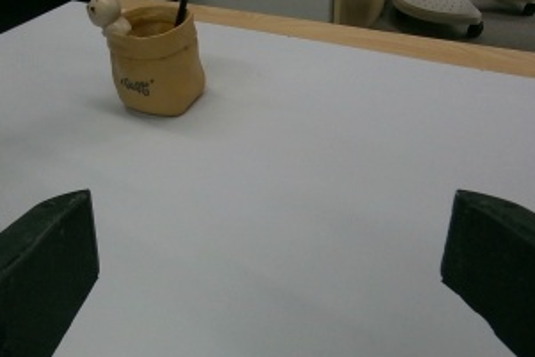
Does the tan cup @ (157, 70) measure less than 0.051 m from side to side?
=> nope
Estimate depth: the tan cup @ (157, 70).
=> Depth: 0.32 m.
